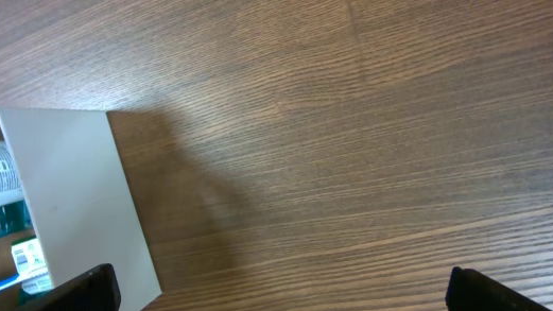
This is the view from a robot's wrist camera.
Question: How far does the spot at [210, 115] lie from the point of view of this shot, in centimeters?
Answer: 30.9cm

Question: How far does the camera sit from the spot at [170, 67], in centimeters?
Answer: 31.5cm

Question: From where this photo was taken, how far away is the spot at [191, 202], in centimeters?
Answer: 32.2cm

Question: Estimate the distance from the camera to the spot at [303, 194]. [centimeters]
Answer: 29.3cm

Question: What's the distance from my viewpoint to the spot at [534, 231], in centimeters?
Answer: 24.8cm

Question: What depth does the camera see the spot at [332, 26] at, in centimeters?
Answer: 27.4cm

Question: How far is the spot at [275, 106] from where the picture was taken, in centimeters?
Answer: 29.3cm

